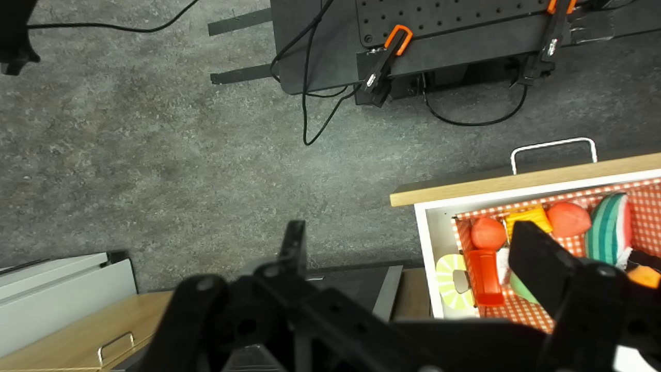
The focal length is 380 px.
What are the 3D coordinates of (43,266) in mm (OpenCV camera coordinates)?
(-1216, 338, 1596)

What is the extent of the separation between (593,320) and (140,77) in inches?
74.64

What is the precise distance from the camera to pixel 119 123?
172.4cm

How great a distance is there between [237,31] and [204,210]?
76.3cm

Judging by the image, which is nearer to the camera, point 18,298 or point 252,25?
point 18,298

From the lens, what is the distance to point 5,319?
1193 millimetres

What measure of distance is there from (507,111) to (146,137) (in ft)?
4.88

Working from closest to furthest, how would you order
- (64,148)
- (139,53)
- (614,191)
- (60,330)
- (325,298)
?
(325,298) < (614,191) < (60,330) < (139,53) < (64,148)

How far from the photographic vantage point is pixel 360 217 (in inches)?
58.15

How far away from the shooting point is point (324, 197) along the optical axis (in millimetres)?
1508

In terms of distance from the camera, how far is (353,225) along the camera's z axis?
1.49 m

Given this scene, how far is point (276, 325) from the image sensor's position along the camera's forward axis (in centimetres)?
11.6

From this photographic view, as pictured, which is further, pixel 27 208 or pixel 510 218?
pixel 27 208

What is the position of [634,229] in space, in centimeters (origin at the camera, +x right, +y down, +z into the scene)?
(41.9, 5.9, 52.3)

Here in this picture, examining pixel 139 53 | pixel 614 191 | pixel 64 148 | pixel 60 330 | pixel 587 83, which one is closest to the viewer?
pixel 614 191

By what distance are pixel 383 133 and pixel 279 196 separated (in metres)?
0.50

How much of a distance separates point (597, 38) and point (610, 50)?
92.0cm

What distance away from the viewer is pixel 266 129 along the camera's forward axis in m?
1.54

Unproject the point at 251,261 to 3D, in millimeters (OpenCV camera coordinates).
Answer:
(-344, 321, 1620)

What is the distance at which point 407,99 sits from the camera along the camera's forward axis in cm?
138.7

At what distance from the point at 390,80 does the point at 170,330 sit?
0.59m

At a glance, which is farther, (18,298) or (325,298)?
(18,298)

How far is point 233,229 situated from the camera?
162.9 centimetres
